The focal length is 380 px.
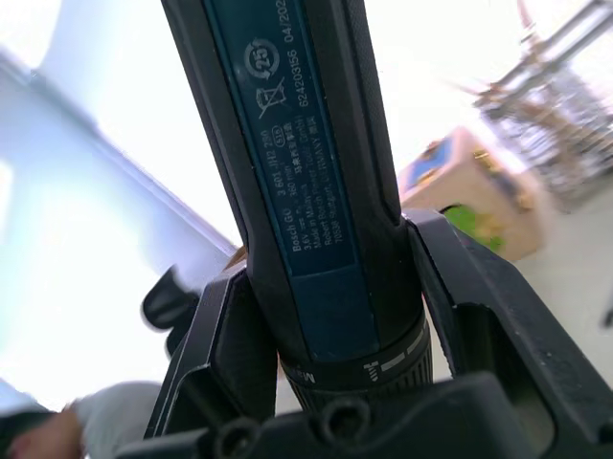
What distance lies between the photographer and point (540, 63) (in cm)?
37.9

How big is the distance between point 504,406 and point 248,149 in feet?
0.17

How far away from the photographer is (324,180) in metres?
0.06

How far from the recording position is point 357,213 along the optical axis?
6.7 cm

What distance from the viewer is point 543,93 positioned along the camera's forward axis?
0.35 meters

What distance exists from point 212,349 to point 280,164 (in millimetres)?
33

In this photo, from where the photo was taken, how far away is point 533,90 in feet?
1.13

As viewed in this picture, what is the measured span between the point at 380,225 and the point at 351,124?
1.9 centimetres

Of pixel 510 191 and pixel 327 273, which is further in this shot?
pixel 510 191

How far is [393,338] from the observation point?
3.05 inches

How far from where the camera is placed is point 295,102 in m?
0.06

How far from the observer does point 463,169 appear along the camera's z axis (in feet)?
1.29

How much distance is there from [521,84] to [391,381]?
359 millimetres

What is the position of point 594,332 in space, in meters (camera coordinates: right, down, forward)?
(0.203, 0.074, 0.263)

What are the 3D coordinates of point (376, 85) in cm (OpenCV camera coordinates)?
(1.2, -2.5, 6.6)

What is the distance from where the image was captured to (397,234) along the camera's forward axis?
0.07m

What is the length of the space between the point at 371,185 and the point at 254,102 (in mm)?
24

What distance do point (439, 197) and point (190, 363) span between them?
1.257 feet

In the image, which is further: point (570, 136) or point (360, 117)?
point (570, 136)

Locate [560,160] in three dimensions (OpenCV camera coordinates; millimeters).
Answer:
(251, -68, 369)

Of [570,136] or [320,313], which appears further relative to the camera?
[570,136]
